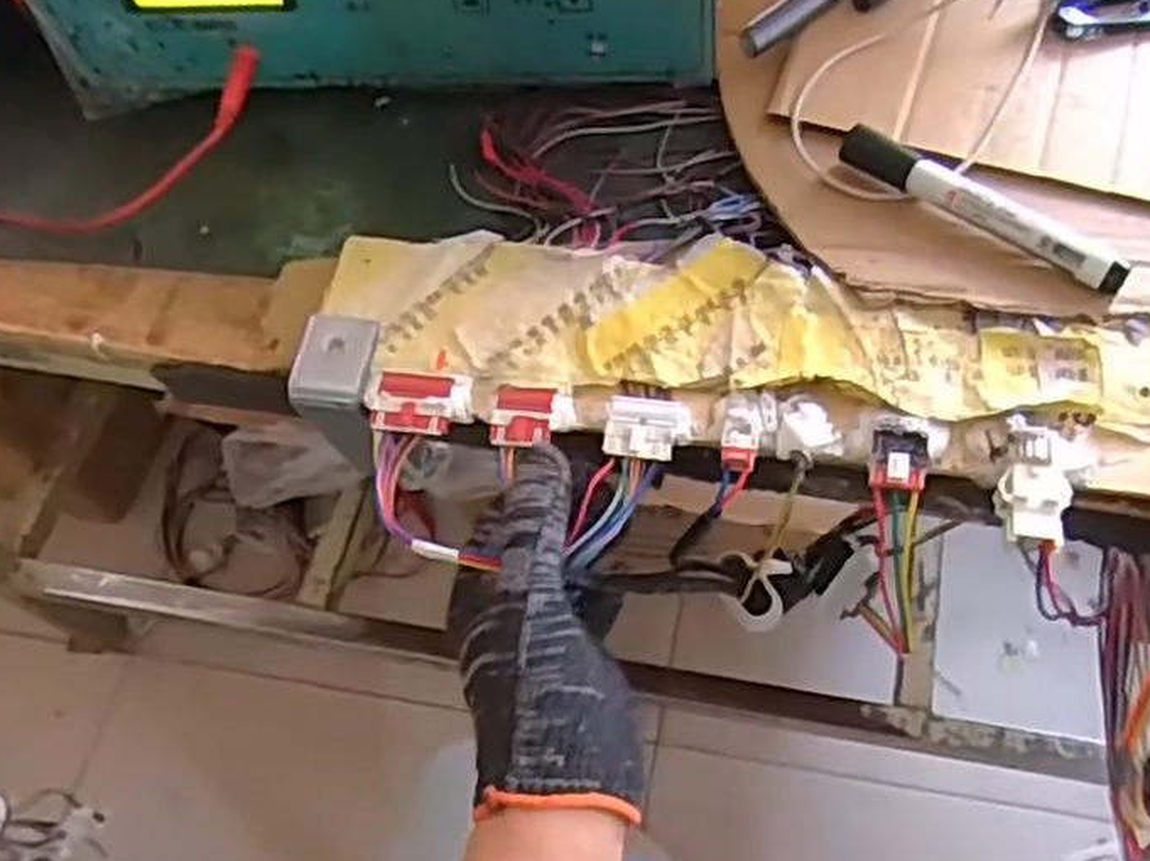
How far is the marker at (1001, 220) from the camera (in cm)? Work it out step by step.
Edges: (842, 138), (1124, 282)
True span across the view ≈ 13.6 cm
Apparent span = √((1124 - 842)² + (282 - 138)²) = 317 px
Focal length ≈ 1040 px
Depth = focal length · true span / apparent span = 1040 · 13.6 / 317 = 44.6 cm
